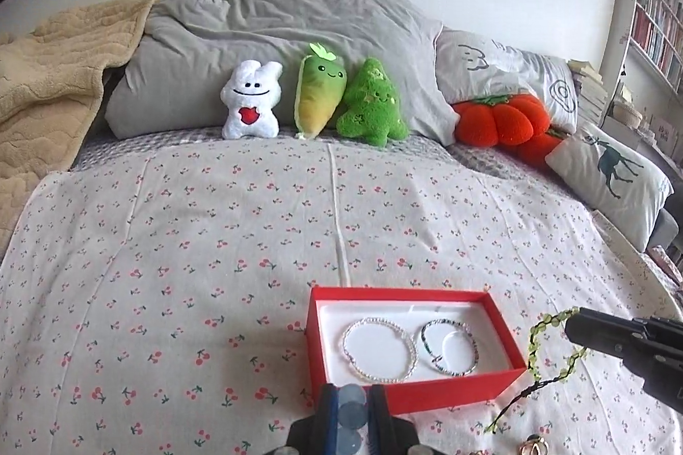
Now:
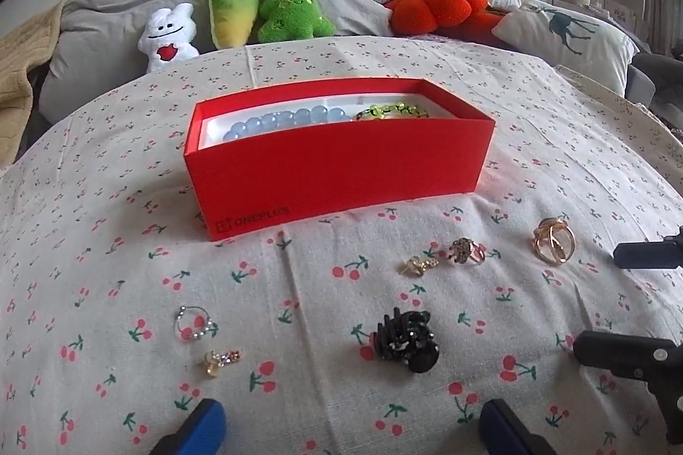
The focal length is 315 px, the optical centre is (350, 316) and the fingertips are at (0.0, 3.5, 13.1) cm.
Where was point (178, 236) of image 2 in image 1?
[289, 411]
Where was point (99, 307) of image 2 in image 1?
out of view
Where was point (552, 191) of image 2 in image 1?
[549, 399]
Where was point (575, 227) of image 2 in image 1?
[553, 436]
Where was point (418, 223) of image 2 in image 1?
[453, 436]
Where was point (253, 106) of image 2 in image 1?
[356, 300]
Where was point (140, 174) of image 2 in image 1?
[235, 305]
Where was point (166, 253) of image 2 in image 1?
[283, 428]
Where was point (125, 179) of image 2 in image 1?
[219, 303]
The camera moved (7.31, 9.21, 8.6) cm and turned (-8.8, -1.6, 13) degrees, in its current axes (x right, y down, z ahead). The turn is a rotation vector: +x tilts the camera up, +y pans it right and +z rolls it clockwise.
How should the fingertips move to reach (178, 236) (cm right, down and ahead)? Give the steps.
Same point in image 1: (289, 411)
Lens distortion: too large to triangulate
Estimated depth ≈ 15.9 cm
Right of the camera ≈ -10.0 cm
Down from the camera ≈ -4.7 cm
Offset = (right, down, depth) − fingertips = (-10.0, -4.7, 15.9) − (0.0, 3.5, 13.1) = (-10.0, -8.2, 2.8) cm
Would closing now pinch that exact spot? no
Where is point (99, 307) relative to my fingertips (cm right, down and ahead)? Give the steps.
Same point in image 1: out of view, so can't triangulate
Estimated depth ≈ 13.1 cm
Right of the camera ≈ -13.7 cm
Down from the camera ≈ -0.5 cm
Offset = (right, down, depth) − fingertips = (-13.7, -0.5, 13.1) − (0.0, 3.5, 13.1) = (-13.7, -4.0, 0.0) cm
Would closing now pinch that exact spot? no
